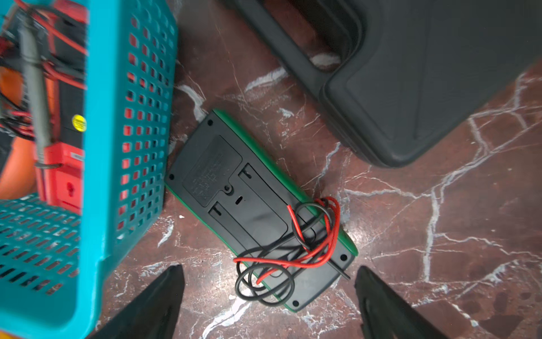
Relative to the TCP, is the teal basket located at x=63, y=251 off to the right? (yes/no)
No
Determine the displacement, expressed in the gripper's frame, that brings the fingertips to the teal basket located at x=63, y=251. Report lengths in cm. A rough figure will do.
Left by 17 cm; down by 4 cm; forward by 5 cm
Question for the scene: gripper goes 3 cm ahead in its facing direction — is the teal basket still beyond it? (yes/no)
Yes
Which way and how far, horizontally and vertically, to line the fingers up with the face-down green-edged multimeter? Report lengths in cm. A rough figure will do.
Left by 4 cm; up by 0 cm
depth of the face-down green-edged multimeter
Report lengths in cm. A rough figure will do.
17 cm
